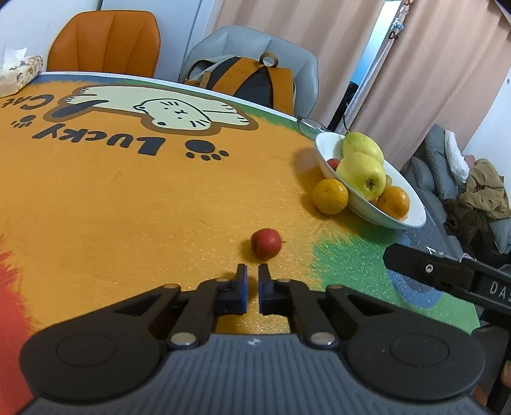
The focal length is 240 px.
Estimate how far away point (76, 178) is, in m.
0.176
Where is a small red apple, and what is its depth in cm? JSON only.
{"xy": [267, 242], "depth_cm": 17.8}
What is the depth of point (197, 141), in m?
0.281
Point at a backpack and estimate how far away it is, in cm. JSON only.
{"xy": [254, 81], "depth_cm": 64.4}
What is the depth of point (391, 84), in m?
1.273
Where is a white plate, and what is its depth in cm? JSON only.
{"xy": [329, 143], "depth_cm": 35.0}
